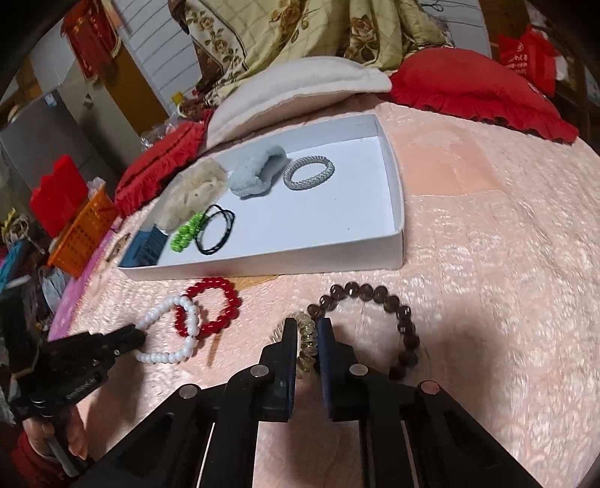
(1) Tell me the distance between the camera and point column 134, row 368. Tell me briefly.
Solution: Depth: 6.8 inches.
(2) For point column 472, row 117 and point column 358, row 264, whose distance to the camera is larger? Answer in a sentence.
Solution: Point column 472, row 117, it's more distant.
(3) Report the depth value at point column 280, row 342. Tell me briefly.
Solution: 3.8 inches.
